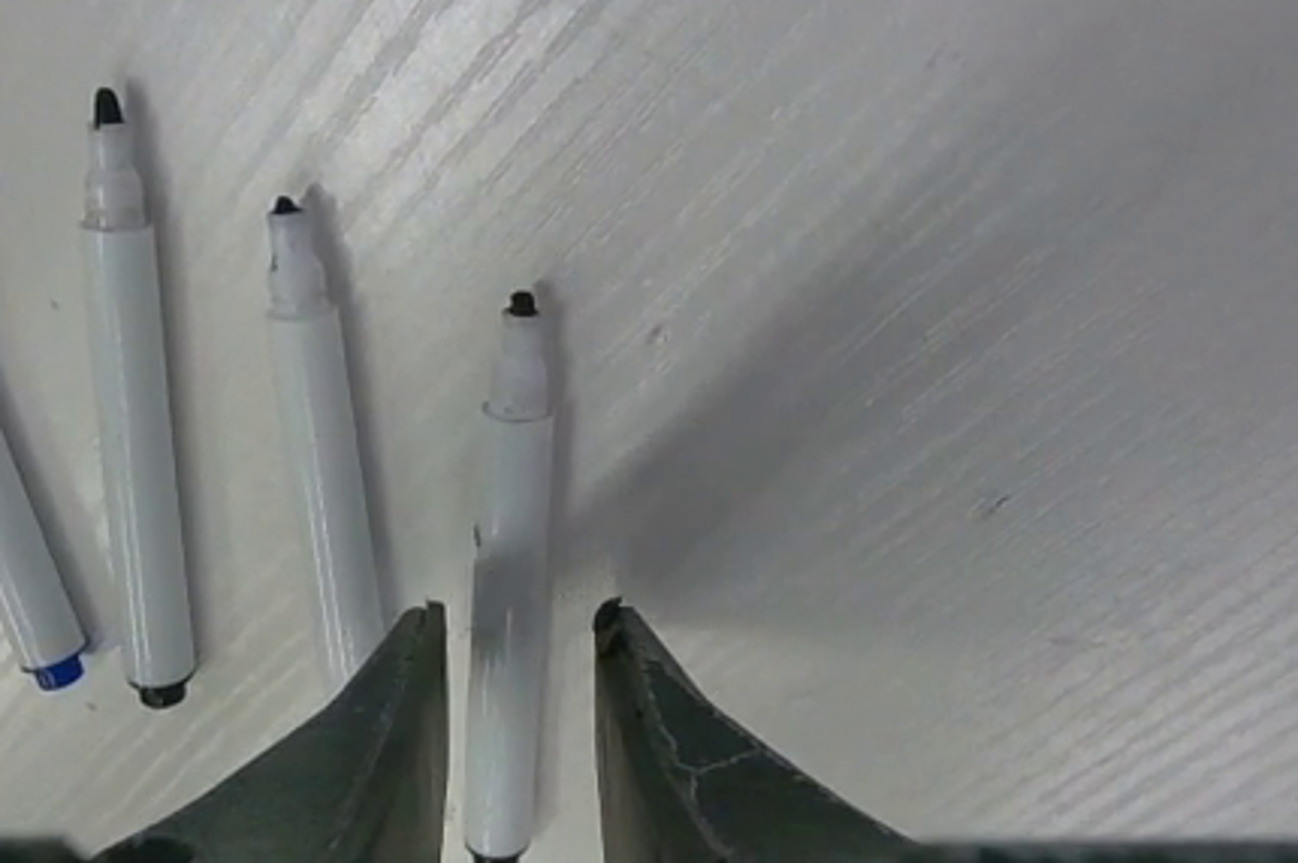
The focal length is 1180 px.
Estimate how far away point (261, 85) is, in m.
0.137
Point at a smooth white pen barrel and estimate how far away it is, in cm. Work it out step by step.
Location: (514, 523)
Edges: (472, 582), (550, 585)
Apparent size = sqrt((550 - 472)^2 + (585 - 582)^2) = 78 px
Real size: about 1.0 cm
Distance from the camera = focal length * real size / apparent size = 1180 * 1.0 / 78 = 15.1 cm
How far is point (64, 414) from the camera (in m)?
0.163
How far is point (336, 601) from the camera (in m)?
0.159
